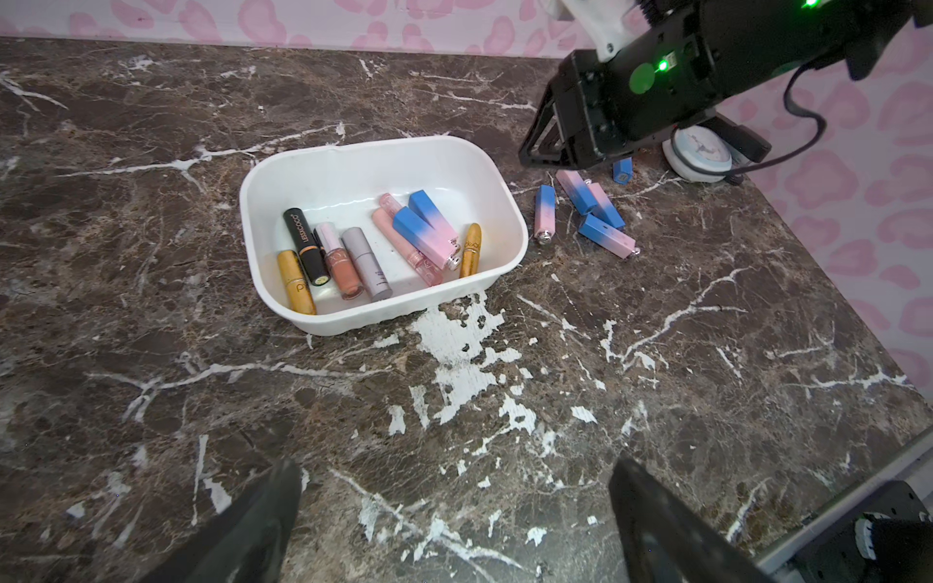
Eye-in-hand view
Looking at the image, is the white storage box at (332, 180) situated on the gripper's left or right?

left

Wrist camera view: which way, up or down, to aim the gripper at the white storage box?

up

